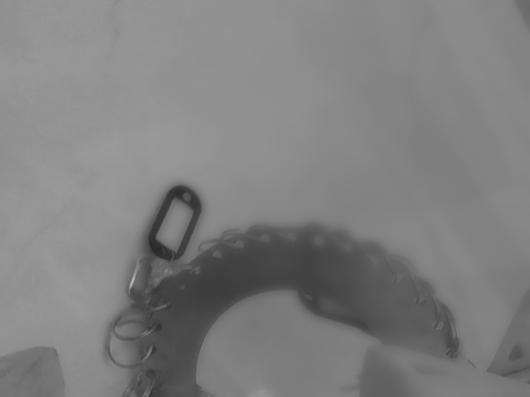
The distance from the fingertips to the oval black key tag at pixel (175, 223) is 162 mm.
